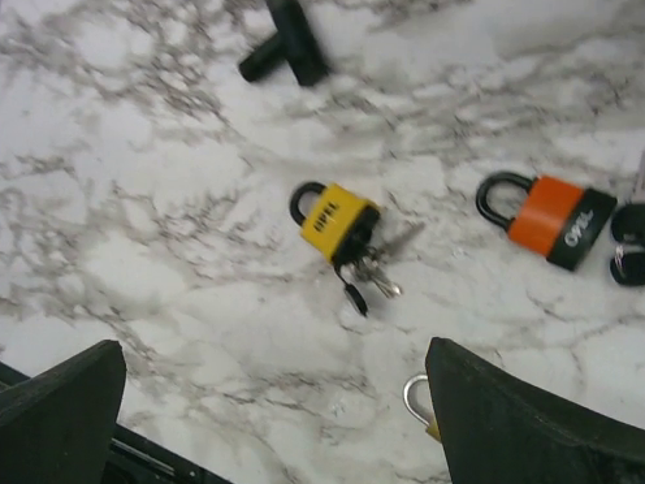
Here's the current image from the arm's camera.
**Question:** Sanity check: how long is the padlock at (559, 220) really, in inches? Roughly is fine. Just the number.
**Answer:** 3

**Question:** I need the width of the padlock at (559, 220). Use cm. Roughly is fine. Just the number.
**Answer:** 4

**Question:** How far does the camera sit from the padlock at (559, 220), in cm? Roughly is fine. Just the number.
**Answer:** 28

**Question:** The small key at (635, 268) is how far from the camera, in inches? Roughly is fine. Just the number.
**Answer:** 11

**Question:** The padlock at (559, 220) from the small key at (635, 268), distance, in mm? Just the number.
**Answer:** 47

